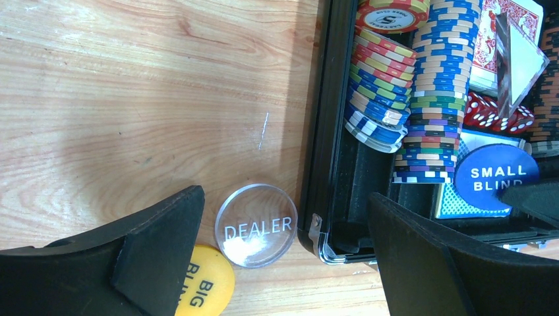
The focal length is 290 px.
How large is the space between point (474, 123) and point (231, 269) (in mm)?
201

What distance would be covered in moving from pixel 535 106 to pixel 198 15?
0.878ft

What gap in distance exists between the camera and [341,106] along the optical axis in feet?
0.48

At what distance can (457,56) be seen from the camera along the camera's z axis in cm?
15.9

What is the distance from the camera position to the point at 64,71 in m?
0.12

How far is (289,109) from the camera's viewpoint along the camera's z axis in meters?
0.17

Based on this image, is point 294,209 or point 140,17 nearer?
point 140,17

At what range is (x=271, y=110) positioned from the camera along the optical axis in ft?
0.54

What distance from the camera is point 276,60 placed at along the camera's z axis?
0.534ft

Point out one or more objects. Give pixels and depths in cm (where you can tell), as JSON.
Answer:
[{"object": "clear round DEALER button", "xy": [256, 225]}, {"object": "yellow round BIG BLIND button", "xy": [207, 289], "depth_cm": 15.7}]

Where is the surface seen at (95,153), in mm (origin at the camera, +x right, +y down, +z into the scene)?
(-87, -4, 130)

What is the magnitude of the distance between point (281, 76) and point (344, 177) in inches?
2.94

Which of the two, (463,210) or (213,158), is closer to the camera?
(213,158)

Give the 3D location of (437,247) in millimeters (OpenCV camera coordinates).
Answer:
(43, 24, 79)

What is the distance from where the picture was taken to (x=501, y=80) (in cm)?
20.1

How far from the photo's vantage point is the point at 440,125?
0.16m

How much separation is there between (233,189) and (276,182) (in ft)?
0.09

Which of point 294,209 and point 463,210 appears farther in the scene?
point 463,210
